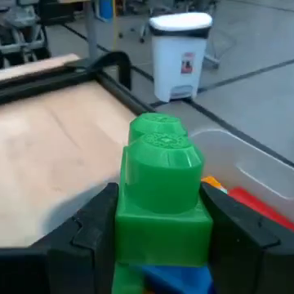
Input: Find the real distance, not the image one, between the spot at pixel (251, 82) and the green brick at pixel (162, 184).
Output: They're about 258.9 cm apart.
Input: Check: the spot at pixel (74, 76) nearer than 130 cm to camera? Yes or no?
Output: yes
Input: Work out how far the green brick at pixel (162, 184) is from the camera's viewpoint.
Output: I'd say 8.2 cm.
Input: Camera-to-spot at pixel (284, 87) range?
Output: Roughly 235.4 cm.
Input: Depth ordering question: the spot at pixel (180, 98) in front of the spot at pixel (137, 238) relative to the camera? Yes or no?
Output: no
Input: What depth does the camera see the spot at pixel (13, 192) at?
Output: That's 30.8 cm.
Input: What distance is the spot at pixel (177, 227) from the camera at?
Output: The depth is 8.3 cm.
